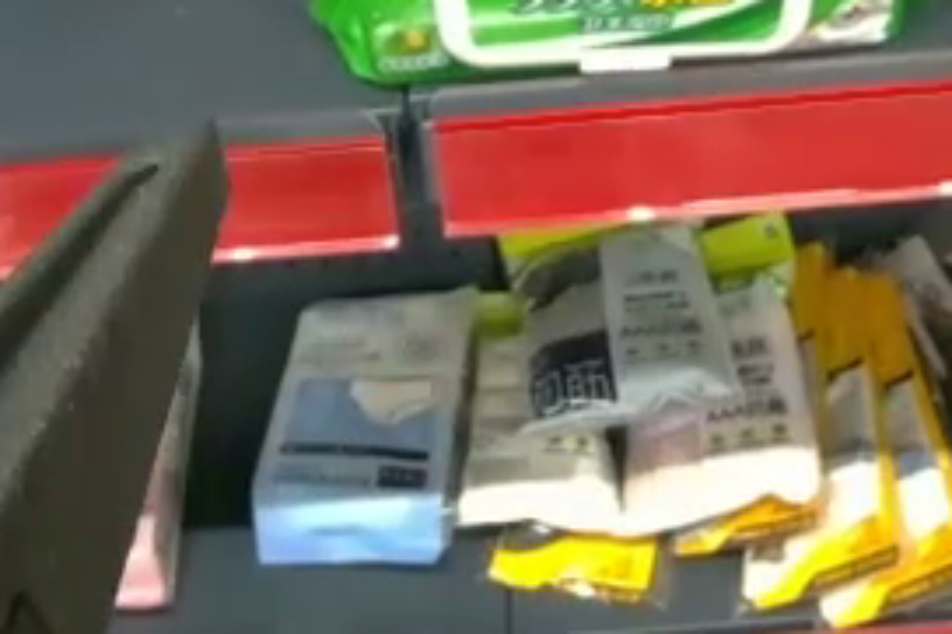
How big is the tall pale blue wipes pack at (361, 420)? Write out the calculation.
Real span: about 17.4 cm
Edges: (347, 560), (375, 299)
Span in the image = sqrt((375 - 347)^2 + (560 - 299)^2) = 262 px
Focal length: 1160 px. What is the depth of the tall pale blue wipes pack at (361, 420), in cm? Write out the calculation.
Distance from the camera = focal length * real span / span in the image = 1160 * 17.4 / 262 = 77.0 cm
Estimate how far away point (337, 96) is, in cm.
39.6
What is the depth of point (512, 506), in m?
0.70
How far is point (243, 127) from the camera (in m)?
0.39
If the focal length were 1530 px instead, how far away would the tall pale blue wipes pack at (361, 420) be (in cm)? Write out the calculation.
Distance from the camera = focal length * real span / span in the image = 1530 * 17.4 / 262 = 101.6 cm
